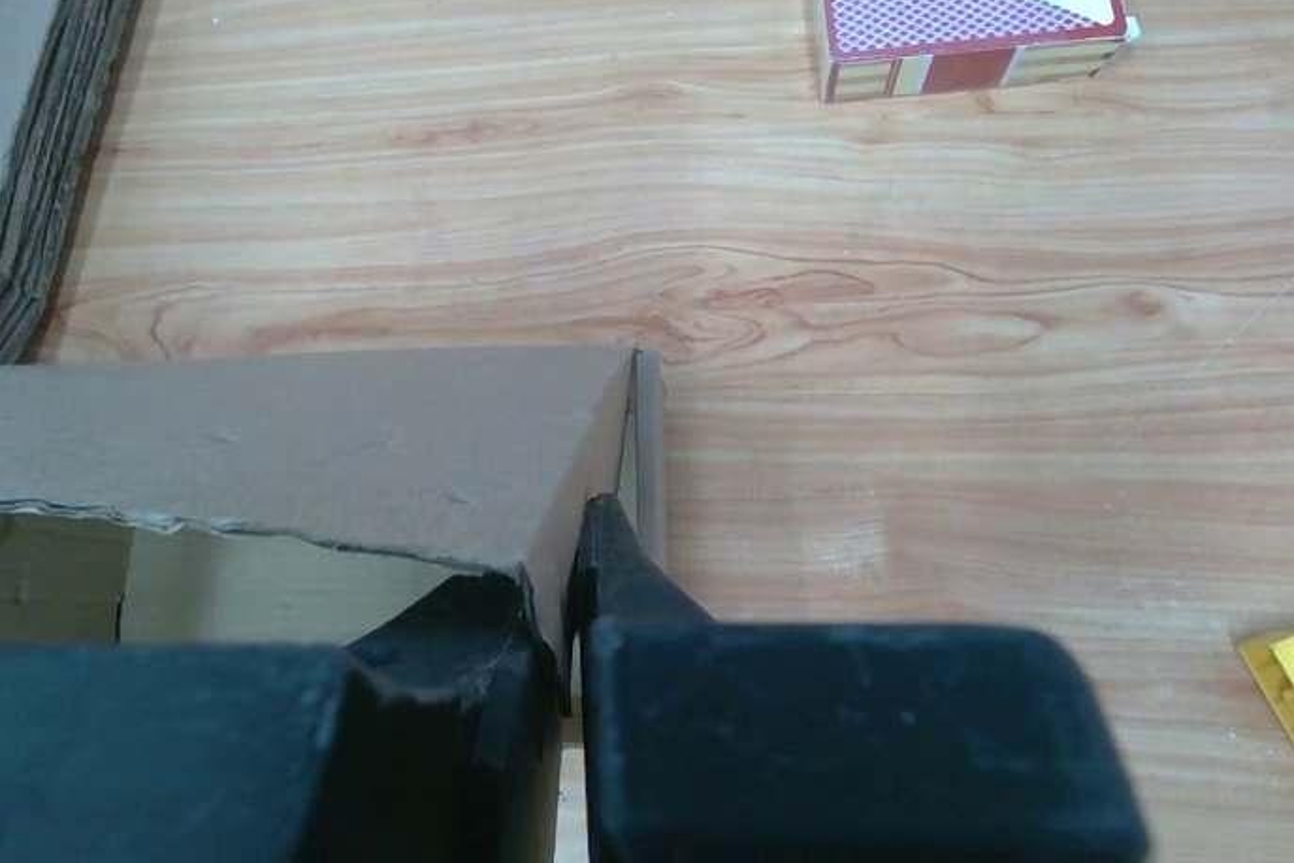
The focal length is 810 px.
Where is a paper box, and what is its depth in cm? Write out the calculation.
Pixel: (937, 25)
Edge pixels: (814, 30), (1134, 30)
Apparent size = 1134 - 814 = 320 px
Actual size ≈ 9.6 cm
Distance from the camera = focal length × actual size / apparent size = 810 × 9.6 / 320 = 24.3 cm
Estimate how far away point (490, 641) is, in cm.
7.8
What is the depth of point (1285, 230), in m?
0.24
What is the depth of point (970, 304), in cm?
25.0
